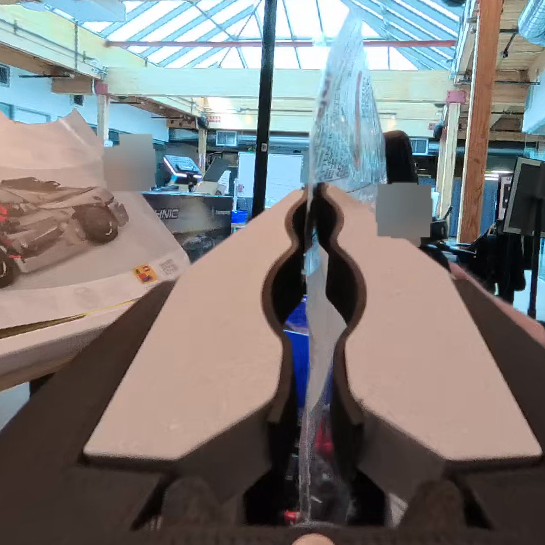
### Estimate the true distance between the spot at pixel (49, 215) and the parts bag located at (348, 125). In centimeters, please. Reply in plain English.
The 3D distance between the spot at pixel (49, 215) and the parts bag located at (348, 125) comes to 30.0 centimeters.

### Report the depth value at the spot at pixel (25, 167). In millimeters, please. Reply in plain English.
The spot at pixel (25, 167) sits 392 millimeters from the camera.

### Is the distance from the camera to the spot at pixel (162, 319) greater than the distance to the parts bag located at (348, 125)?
No

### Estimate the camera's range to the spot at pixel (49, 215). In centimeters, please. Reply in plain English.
The z-distance from the camera to the spot at pixel (49, 215) is 37.2 centimeters.

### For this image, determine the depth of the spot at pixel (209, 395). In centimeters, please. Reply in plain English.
The spot at pixel (209, 395) appears at a camera distance of 7.5 centimeters.

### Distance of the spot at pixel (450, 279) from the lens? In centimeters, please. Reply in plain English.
The distance from the camera to the spot at pixel (450, 279) is 9.2 centimeters.

